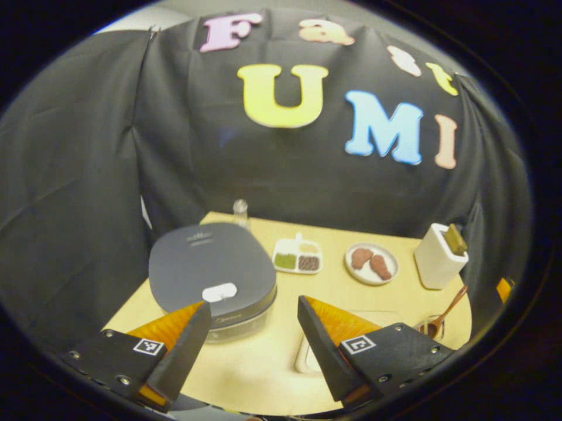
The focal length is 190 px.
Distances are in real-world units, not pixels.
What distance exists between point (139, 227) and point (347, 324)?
1.008 meters

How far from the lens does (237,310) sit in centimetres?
26.3

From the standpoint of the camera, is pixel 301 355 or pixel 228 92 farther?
pixel 228 92

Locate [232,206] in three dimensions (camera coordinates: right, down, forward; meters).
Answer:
(-0.231, -0.025, 0.862)

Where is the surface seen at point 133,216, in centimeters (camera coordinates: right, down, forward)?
(-72.2, 2.4, 71.4)

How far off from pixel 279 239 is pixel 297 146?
437 millimetres

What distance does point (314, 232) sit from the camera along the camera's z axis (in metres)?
0.831

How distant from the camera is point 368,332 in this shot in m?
0.077

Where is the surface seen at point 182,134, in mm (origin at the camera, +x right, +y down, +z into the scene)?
(-425, -400, 691)

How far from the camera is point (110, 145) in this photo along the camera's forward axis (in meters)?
0.519

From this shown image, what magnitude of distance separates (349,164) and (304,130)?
0.239 meters

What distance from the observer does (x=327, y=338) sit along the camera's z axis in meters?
0.078

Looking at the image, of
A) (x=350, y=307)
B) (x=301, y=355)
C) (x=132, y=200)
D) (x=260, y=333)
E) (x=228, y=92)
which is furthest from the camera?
(x=132, y=200)

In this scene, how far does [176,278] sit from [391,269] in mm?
692

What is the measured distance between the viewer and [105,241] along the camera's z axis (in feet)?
1.807

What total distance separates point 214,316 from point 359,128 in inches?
32.62

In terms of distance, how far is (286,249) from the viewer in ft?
2.239

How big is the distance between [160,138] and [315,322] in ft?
3.089

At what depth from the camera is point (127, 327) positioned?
26.2cm

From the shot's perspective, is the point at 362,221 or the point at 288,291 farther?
the point at 362,221

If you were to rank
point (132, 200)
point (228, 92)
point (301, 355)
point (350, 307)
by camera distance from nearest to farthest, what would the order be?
point (301, 355)
point (350, 307)
point (228, 92)
point (132, 200)

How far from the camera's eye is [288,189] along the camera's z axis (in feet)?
2.630

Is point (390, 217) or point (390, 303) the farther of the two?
point (390, 217)
